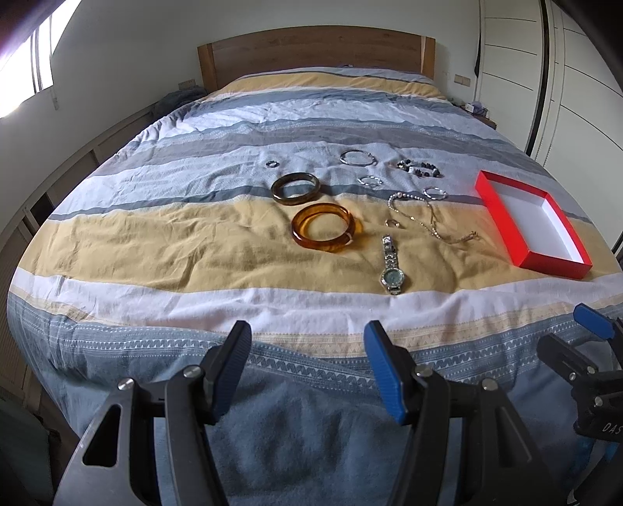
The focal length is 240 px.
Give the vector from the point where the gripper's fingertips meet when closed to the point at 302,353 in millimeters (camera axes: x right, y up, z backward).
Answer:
(-5, -40, -57)

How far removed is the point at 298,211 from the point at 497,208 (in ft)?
1.02

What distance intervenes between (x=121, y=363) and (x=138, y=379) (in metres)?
0.02

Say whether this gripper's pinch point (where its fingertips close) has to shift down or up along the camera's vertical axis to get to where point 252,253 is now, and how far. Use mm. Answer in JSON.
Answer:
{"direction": "up", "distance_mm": 44}

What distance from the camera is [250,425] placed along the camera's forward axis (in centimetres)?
12.1

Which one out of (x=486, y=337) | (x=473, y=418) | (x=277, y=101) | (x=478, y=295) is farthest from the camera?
(x=277, y=101)

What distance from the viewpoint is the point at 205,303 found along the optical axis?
0.23 metres

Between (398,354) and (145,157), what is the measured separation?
789 millimetres

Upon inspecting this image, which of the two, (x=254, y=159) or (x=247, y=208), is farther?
(x=254, y=159)

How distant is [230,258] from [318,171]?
21.8 centimetres

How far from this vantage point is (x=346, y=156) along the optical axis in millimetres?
436

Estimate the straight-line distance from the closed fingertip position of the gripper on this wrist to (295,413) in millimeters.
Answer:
64

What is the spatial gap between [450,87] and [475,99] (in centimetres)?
28.3

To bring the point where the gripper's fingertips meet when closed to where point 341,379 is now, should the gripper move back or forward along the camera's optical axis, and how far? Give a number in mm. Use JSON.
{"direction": "forward", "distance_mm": 33}

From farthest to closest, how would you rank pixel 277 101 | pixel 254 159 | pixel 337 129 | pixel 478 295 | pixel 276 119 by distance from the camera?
pixel 277 101, pixel 276 119, pixel 337 129, pixel 254 159, pixel 478 295

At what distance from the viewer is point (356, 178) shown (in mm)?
375

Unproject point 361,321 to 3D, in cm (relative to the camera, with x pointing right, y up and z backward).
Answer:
(4.6, -5.2, -20.0)

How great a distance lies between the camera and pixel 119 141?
1126mm

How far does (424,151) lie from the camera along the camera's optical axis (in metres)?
0.45

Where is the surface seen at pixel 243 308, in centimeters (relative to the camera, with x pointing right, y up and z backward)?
(-6.1, -4.3, -21.6)

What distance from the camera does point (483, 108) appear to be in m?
1.27

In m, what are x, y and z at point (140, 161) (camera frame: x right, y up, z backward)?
(-0.496, 0.299, -0.533)

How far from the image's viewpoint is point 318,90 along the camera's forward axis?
103.8 cm

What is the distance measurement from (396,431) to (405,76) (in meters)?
1.84

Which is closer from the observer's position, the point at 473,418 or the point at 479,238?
the point at 473,418

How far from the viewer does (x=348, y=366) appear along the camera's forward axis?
17.5 centimetres

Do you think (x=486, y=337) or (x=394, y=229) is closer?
(x=486, y=337)
